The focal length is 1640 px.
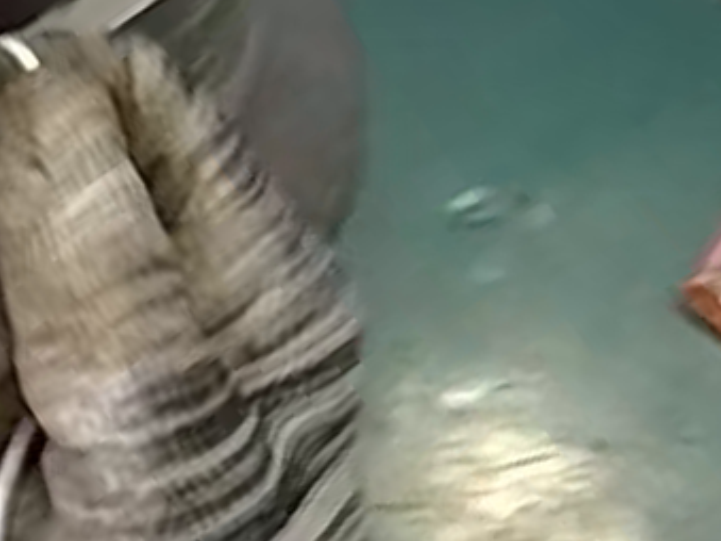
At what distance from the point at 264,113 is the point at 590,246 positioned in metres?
0.083

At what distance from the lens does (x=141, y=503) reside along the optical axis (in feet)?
0.635

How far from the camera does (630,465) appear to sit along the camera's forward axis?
1.212ft

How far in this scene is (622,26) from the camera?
41.1 centimetres

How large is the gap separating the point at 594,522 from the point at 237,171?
16.9 cm

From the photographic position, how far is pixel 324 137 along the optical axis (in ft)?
1.256

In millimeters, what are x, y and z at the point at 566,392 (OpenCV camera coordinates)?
(47, 27, 375)

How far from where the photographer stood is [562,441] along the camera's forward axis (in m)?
0.370

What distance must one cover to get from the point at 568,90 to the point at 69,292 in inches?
8.93

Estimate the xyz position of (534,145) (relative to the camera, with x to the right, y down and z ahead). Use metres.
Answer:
(0.042, -0.030, 0.396)

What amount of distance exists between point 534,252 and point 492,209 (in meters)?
0.014

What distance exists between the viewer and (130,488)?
19.4 cm

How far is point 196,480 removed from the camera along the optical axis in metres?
0.194

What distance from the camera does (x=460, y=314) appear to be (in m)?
0.379

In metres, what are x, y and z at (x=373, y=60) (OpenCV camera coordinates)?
(0.003, -0.051, 0.397)

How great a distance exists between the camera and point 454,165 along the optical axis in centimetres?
39.2

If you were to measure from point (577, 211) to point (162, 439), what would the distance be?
0.695 feet

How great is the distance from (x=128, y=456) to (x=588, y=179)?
219 millimetres
